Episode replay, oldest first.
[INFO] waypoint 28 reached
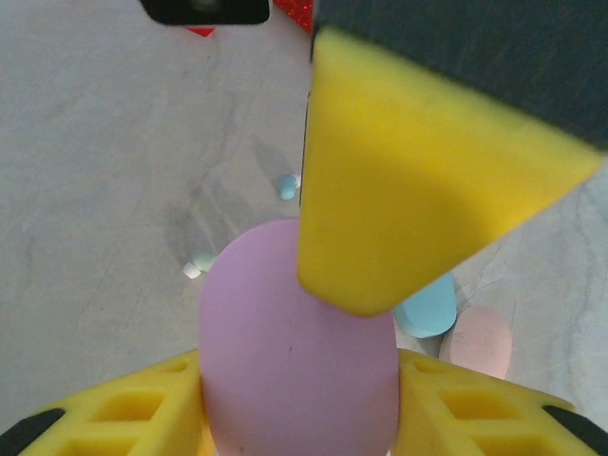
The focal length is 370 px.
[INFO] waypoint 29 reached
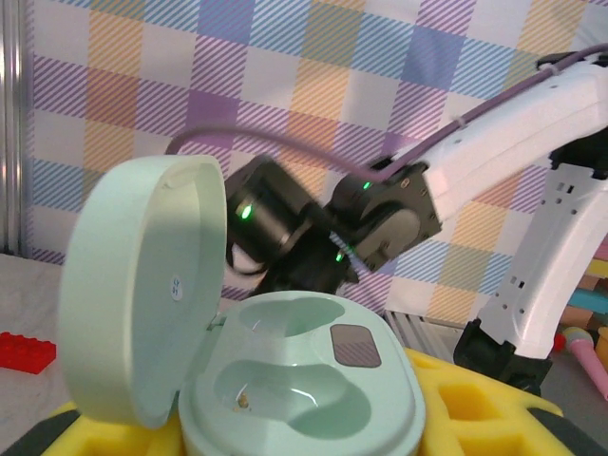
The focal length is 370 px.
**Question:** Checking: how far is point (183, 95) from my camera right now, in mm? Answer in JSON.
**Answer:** {"estimate_mm": 645}

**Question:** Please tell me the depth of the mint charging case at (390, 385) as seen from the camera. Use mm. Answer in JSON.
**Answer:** {"estimate_mm": 63}

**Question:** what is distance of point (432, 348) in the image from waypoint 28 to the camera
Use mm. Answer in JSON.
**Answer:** {"estimate_mm": 270}

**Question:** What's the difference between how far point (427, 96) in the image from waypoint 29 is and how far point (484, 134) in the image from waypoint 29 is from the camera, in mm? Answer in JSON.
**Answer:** {"estimate_mm": 359}

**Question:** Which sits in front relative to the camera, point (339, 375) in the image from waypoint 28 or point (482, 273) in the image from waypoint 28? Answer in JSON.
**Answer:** {"estimate": "point (339, 375) in the image from waypoint 28"}

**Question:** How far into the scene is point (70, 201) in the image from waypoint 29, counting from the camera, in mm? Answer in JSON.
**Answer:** {"estimate_mm": 699}

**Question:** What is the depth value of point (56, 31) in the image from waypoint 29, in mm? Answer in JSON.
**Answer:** {"estimate_mm": 614}

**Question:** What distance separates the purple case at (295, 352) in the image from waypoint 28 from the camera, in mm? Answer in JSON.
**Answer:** {"estimate_mm": 68}

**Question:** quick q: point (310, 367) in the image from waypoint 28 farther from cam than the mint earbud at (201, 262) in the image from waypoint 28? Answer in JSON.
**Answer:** {"estimate": false}

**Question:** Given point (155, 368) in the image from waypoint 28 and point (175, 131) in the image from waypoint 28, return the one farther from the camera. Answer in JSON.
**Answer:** {"estimate": "point (175, 131) in the image from waypoint 28"}

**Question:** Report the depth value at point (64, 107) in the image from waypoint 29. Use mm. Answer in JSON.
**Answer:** {"estimate_mm": 649}

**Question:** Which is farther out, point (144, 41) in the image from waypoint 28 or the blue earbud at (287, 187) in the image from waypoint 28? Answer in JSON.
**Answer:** {"estimate": "point (144, 41) in the image from waypoint 28"}

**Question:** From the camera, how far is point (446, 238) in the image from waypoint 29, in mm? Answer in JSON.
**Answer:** {"estimate_mm": 715}

